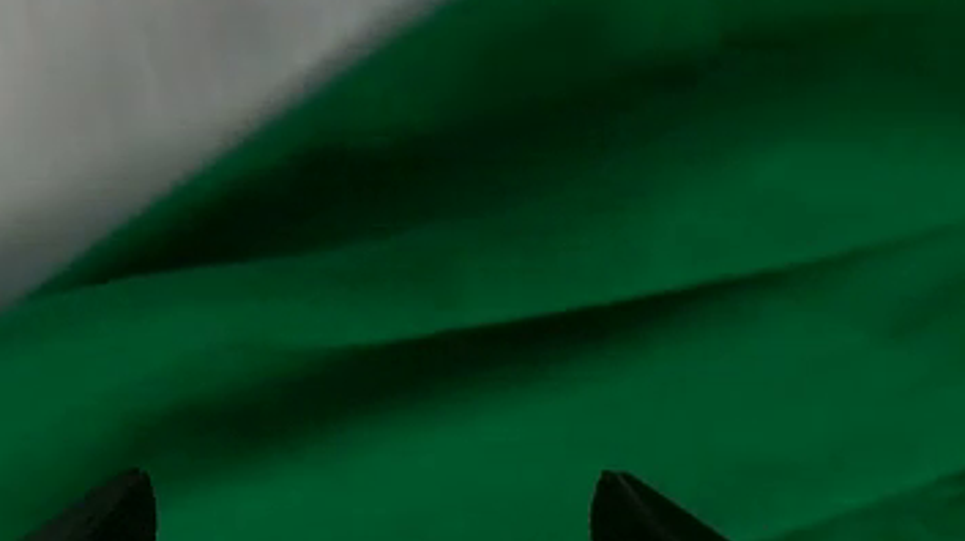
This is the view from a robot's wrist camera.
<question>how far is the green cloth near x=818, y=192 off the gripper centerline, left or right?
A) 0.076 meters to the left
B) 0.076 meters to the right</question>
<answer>B)</answer>
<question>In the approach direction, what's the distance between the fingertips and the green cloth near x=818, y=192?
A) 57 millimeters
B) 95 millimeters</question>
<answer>A)</answer>
